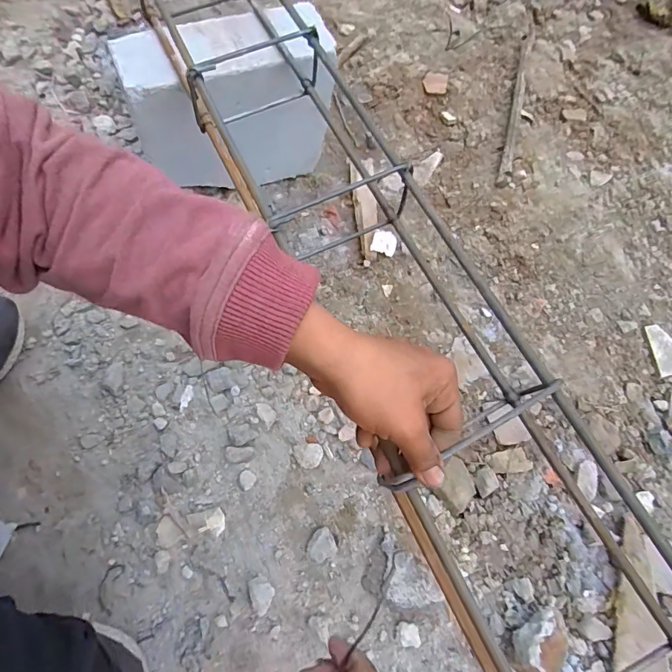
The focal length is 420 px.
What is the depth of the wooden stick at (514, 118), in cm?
73.1
